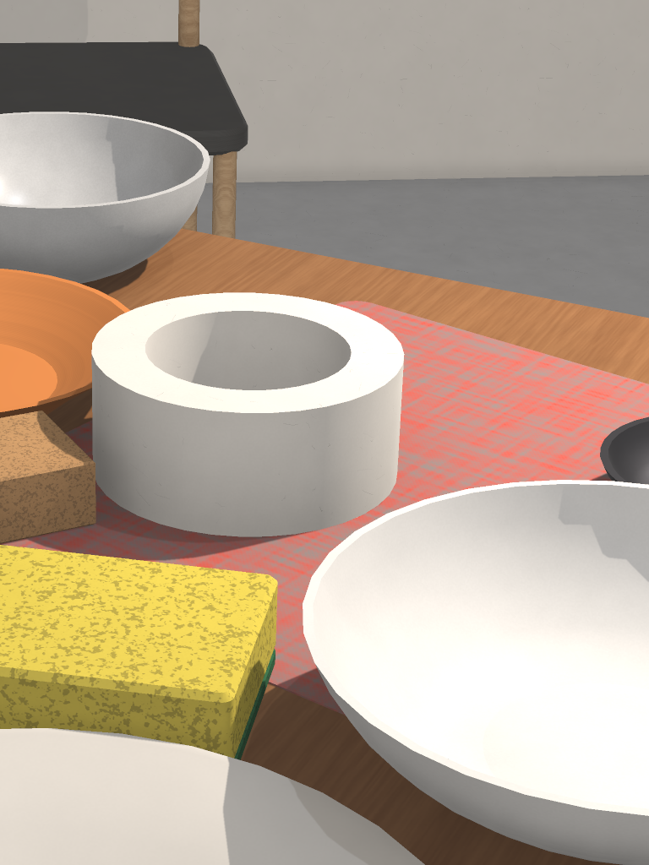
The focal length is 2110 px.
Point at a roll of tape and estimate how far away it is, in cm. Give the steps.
Location: (246, 436)
Opposite edges: (92, 414), (400, 414)
Size in the image = 400 − 92 = 308 px
Physical size ≈ 11.2 cm
Depth = focal length × physical size / size in the image = 2110 × 11.2 / 308 = 76.7 cm
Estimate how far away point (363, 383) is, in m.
0.751
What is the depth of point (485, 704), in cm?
64.1
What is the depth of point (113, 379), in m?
0.745
